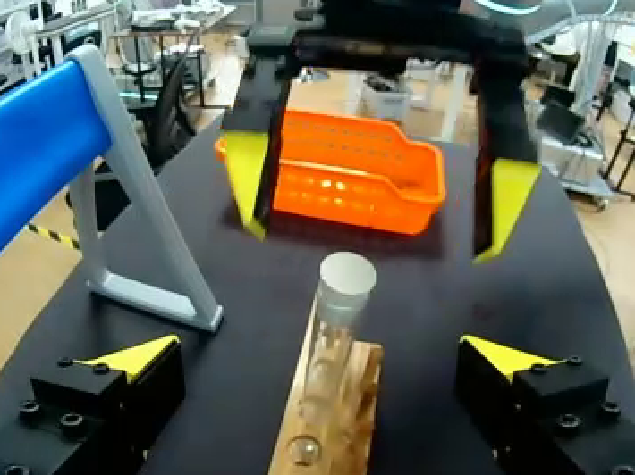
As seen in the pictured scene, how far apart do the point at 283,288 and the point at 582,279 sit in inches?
15.94

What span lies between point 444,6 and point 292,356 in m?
0.314

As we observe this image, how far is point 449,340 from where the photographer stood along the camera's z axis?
1.216ft

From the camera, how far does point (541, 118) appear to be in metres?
1.858

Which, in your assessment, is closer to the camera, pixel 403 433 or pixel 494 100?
pixel 494 100

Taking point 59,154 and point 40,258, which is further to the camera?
point 40,258

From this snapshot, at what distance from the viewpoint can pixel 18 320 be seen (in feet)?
3.732

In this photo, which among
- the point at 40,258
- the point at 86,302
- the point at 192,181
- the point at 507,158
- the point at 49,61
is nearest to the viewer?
the point at 507,158

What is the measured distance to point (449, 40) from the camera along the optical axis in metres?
0.147

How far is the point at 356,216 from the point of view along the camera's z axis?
0.486 metres

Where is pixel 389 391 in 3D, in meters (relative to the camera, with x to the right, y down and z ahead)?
(0.066, 0.144, 0.328)

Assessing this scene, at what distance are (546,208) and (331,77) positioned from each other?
9.492ft

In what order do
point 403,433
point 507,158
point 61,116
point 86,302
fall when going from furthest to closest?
point 86,302
point 403,433
point 61,116
point 507,158

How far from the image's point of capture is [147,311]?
37.3cm

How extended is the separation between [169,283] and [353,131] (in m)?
0.337

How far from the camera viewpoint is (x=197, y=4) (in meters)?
1.954

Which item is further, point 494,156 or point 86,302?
point 86,302

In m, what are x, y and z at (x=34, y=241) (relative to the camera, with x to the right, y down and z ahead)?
(-1.348, 0.054, 1.453)

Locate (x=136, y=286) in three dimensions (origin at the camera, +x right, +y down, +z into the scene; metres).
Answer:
(-0.195, 0.057, 0.379)

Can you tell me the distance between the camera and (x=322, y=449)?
0.210m

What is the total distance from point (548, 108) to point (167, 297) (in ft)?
7.312

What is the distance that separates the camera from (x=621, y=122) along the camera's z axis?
313.5cm

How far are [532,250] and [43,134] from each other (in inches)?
22.05
